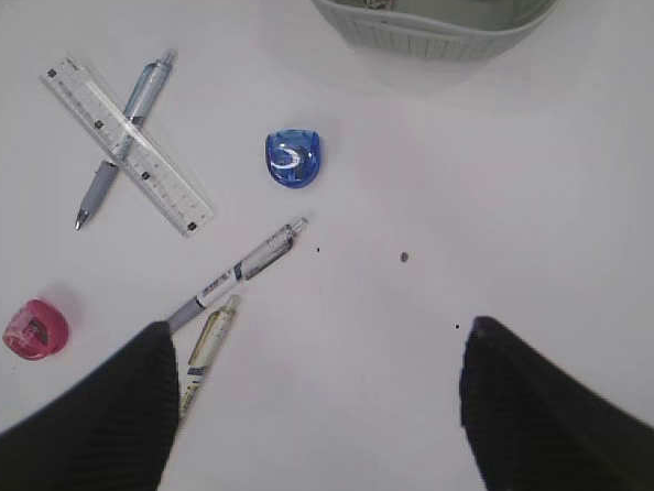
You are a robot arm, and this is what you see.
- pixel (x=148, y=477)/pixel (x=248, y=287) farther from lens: pixel (x=248, y=287)
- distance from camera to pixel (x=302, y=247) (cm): 38.5
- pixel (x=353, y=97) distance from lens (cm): 37.8
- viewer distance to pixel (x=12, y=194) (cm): 41.4
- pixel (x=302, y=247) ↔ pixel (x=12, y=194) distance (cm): 22.9
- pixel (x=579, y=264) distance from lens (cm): 36.0
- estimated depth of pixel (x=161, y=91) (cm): 39.7
